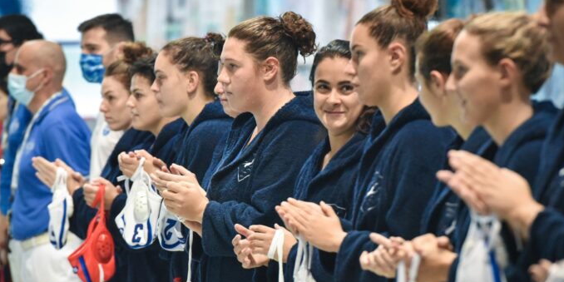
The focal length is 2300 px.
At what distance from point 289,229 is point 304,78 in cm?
909

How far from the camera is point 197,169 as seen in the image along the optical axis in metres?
9.01

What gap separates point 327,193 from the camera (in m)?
6.79

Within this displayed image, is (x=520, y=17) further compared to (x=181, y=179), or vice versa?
(x=181, y=179)

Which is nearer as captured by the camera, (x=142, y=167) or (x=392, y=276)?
(x=392, y=276)

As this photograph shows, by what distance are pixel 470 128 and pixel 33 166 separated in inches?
243

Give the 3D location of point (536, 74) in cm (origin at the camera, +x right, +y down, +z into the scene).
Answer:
(56, -15, 511)

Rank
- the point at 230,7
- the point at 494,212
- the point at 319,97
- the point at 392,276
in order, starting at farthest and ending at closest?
the point at 230,7, the point at 319,97, the point at 392,276, the point at 494,212

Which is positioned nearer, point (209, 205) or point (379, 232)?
point (379, 232)

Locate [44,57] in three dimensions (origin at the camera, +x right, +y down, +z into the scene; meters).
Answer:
(-1.29, -0.45, 12.49)

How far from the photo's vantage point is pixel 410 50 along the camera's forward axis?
248 inches

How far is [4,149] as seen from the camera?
532 inches

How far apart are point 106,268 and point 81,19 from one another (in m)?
8.22

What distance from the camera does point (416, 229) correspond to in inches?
233

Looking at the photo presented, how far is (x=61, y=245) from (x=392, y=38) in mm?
4576

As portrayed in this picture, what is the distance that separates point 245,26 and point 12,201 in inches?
180

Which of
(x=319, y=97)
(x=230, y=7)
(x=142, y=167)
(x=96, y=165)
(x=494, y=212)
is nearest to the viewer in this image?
(x=494, y=212)

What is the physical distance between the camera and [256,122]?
26.8ft

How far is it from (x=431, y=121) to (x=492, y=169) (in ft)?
4.56

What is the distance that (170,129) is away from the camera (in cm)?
985

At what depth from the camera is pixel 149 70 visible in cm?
1015

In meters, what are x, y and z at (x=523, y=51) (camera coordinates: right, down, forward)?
(0.53, -0.20, 5.06)

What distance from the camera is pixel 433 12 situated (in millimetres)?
6443
